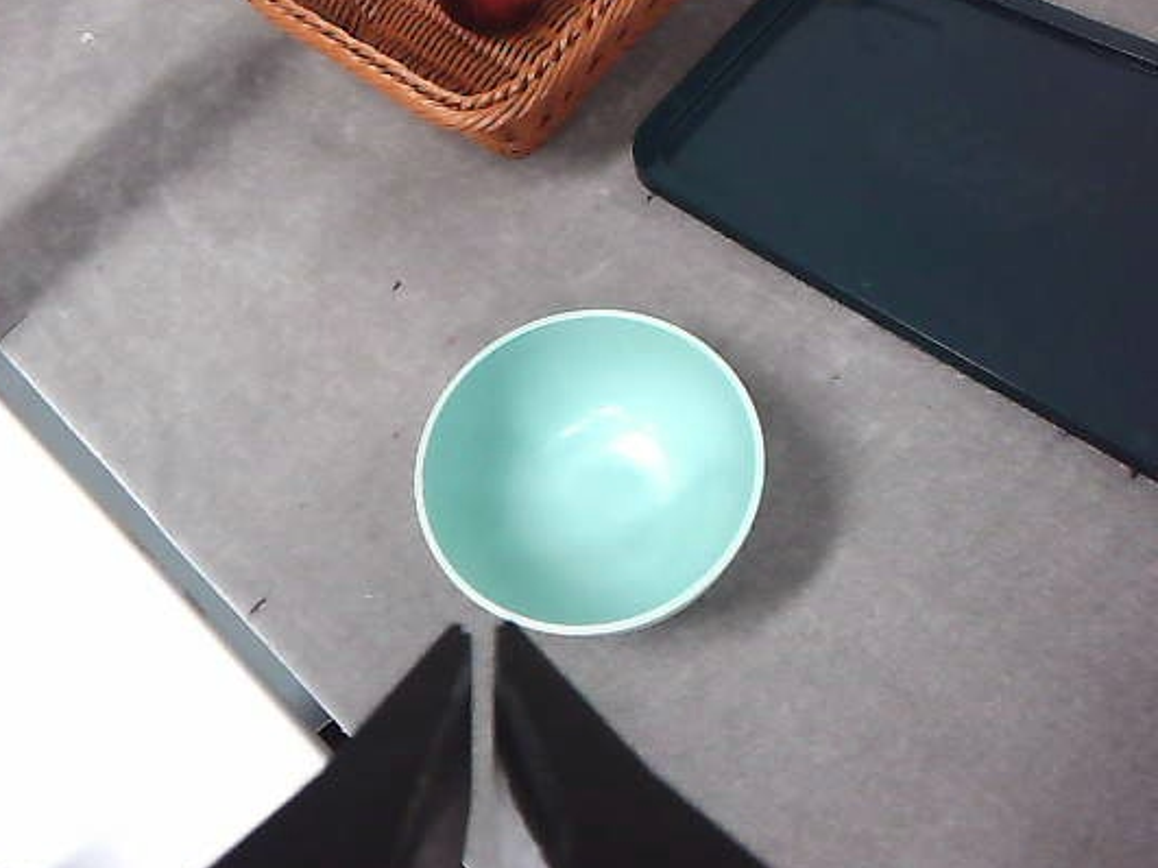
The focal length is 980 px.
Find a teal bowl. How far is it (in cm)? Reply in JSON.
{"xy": [594, 450], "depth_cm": 39.0}
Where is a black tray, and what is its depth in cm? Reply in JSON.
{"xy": [919, 134], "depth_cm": 41.5}
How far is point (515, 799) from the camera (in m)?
0.100
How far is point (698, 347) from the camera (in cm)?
34.3
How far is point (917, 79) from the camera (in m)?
0.427
